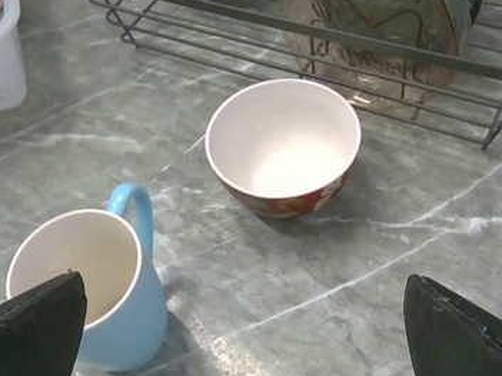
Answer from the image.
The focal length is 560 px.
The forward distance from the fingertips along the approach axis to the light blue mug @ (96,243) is 0.140 m.
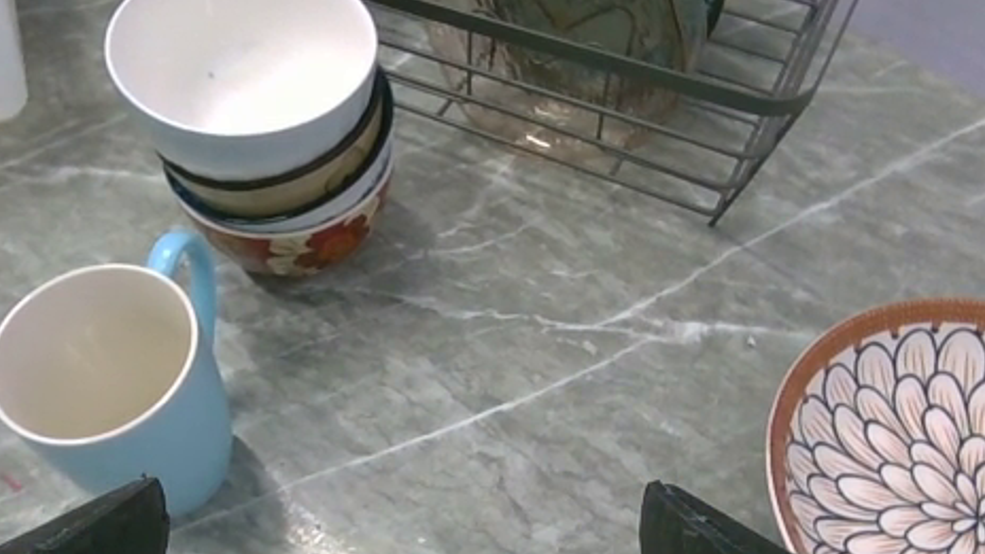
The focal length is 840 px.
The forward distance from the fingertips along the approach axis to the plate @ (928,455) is 0.150 m.
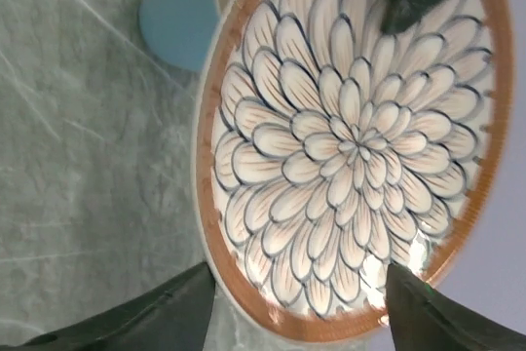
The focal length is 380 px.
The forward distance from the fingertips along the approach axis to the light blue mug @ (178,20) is 0.187 m.
